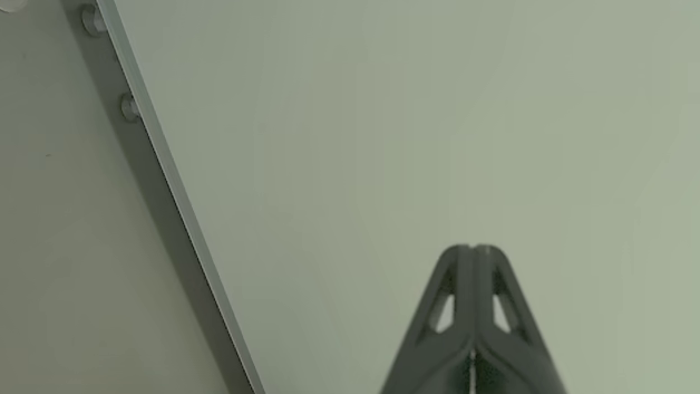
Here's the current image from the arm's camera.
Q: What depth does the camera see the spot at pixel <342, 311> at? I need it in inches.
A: About 30.2 in from the camera.
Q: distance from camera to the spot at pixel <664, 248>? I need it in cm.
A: Depth: 57.8 cm.
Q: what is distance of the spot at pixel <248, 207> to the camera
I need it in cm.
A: About 72.2 cm from the camera.
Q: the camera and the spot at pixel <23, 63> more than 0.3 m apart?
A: yep
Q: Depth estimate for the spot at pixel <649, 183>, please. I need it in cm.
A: 54.9 cm from the camera.
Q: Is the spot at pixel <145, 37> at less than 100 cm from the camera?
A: yep
